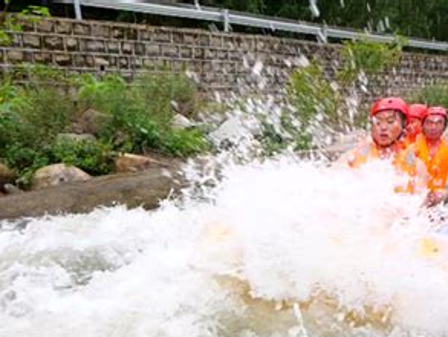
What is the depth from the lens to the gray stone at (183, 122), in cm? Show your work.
Edges: (170, 122), (193, 123)
Actual size parallel to the image plane: about 38.3 cm
Size in the image = sqrt((193 - 170)^2 + (123 - 122)^2) = 23 px
Focal length: about 480 px
Depth = focal length * actual size / size in the image = 480 * 38.3 / 23 = 799.3 cm
